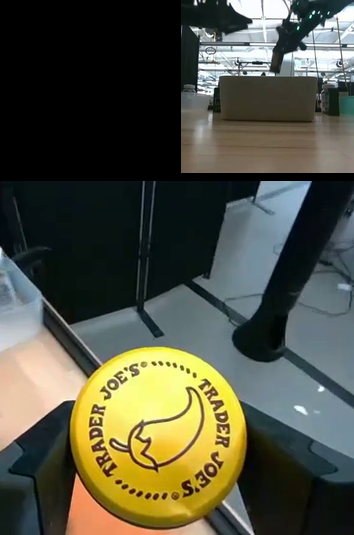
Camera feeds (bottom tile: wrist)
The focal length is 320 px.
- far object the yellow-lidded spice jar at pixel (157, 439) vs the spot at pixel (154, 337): The spot at pixel (154, 337)
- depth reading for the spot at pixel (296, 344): 5.7ft
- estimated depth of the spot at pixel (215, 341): 5.5ft
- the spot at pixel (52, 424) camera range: 0.3ft
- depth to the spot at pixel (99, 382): 0.3ft
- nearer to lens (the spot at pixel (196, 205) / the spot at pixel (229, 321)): The spot at pixel (196, 205)
